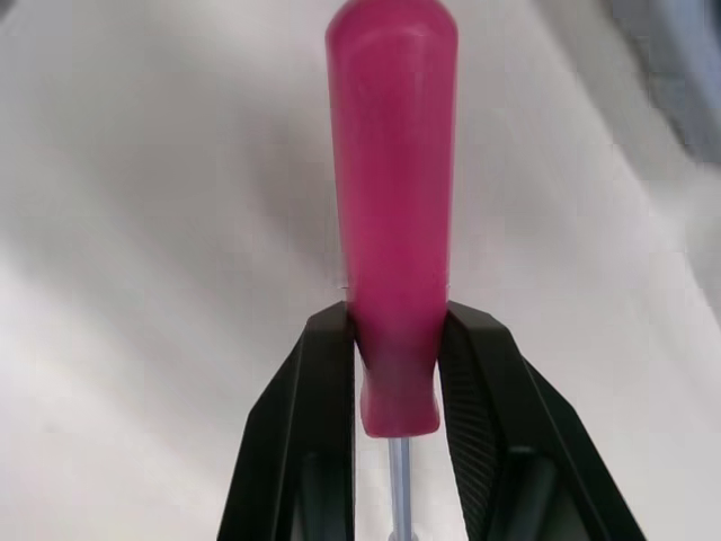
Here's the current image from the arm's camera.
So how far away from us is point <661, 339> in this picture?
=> approximately 13.2 cm
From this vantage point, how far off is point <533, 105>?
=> approximately 10.4 cm
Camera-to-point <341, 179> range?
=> approximately 7.7 cm
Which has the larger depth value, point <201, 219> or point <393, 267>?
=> point <201, 219>
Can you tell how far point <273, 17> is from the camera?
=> approximately 9.5 cm
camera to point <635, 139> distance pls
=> approximately 10.7 cm
